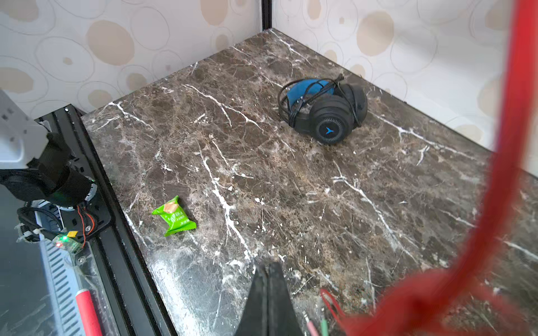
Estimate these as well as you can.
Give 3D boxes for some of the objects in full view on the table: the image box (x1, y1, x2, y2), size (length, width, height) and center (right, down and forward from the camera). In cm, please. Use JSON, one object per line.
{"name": "green snack packet", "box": [151, 196, 196, 237], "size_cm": [6.3, 5.1, 3.2], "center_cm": [-17.7, 8.9, 35.3]}
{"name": "black headphones", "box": [277, 74, 367, 144], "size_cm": [19.9, 15.8, 9.9], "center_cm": [11.6, -14.0, 45.3]}

